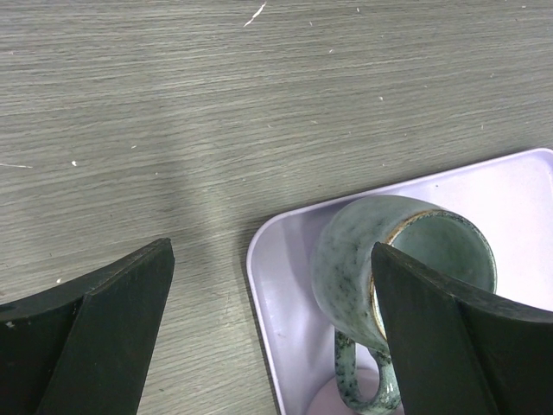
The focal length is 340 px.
Looking at the grey-green cup @ x=354, y=251 and the lavender tray @ x=518, y=200, what sits nearer the lens is the grey-green cup.
Looking at the point at x=288, y=184 and the point at x=454, y=30, what sits nearer the lens is the point at x=288, y=184.
Looking at the point at x=321, y=212 and the point at x=48, y=296, what sits nearer the lens is the point at x=48, y=296.
Looking at the point at x=363, y=131 and the point at x=158, y=106, what sits nearer the lens is the point at x=158, y=106.
